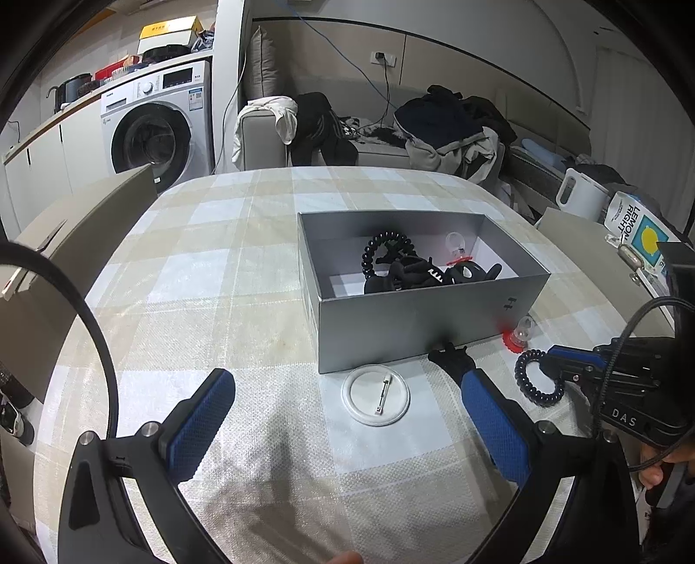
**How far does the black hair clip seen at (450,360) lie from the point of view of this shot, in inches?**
It's roughly 6.7 inches from the lens.

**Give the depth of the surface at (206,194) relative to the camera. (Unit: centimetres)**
Roughly 37.5 centimetres.

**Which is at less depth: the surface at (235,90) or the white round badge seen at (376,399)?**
The white round badge seen at (376,399) is nearer.

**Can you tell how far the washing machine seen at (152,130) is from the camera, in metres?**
Around 0.846 metres.

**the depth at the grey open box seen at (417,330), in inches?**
Estimated at 6.2 inches.

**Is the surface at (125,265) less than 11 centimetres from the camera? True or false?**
false

